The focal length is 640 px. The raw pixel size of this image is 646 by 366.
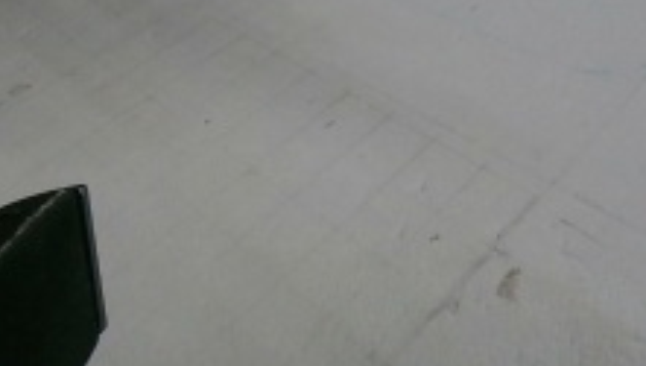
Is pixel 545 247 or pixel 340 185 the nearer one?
pixel 545 247

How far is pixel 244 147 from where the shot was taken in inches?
8.52

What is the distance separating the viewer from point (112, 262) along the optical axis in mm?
190

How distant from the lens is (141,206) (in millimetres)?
204

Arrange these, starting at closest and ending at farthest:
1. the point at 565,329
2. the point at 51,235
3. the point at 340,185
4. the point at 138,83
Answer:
the point at 51,235 < the point at 565,329 < the point at 340,185 < the point at 138,83

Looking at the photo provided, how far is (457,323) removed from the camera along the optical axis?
16.5 centimetres

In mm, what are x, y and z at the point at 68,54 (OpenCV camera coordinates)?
(-105, -53, 264)

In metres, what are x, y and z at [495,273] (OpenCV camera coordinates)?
(0.047, 0.025, 0.174)

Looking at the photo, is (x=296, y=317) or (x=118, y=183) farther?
(x=118, y=183)

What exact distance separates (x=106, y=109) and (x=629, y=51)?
0.194 m

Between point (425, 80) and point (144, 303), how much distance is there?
123mm

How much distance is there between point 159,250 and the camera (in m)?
0.191

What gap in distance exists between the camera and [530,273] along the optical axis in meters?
0.173

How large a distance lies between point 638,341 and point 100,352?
13.9 cm

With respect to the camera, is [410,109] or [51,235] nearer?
[51,235]

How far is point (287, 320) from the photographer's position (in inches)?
6.74

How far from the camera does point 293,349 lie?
0.166 m

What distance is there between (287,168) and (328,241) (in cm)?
3.3

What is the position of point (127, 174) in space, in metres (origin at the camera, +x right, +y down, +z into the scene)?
(-0.065, -0.003, 0.214)

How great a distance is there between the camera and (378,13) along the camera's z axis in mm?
261

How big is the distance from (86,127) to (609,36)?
0.645 feet

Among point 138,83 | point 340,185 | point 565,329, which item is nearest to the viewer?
point 565,329

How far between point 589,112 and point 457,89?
1.76 inches
